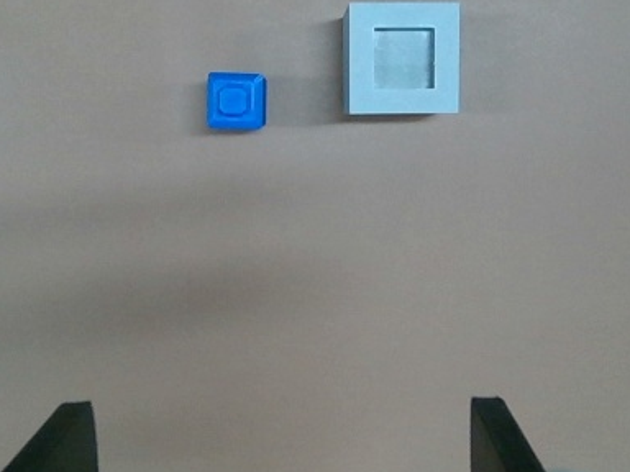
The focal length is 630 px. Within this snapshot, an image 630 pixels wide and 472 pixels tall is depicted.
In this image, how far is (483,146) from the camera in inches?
23.62

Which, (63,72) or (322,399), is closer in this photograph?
(63,72)

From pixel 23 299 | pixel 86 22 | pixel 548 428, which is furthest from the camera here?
pixel 548 428

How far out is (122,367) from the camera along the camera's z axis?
630mm

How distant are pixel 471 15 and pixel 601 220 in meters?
0.238

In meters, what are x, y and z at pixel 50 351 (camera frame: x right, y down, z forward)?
(-0.255, 0.110, 0.625)

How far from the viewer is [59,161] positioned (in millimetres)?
592

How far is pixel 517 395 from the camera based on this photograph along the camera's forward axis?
25.49 inches

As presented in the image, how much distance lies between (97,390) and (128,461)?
78mm

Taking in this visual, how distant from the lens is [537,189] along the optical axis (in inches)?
23.99

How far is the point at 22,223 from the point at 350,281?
0.316 metres

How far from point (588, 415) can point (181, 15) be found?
1.849ft

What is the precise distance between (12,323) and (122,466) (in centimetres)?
17.7

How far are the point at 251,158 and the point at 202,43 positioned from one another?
0.116 m

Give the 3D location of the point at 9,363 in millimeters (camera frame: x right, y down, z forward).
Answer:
(-295, 121, 626)

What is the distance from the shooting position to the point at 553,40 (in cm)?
58.3

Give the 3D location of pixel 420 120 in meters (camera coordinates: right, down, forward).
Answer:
(0.101, -0.111, 0.594)

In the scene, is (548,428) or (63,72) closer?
(63,72)

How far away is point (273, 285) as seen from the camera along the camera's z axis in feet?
2.033

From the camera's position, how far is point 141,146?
591 millimetres

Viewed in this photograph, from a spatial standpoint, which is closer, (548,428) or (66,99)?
(66,99)

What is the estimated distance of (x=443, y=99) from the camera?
51.3 centimetres

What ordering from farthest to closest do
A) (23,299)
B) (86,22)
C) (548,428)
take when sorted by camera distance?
1. (548,428)
2. (23,299)
3. (86,22)
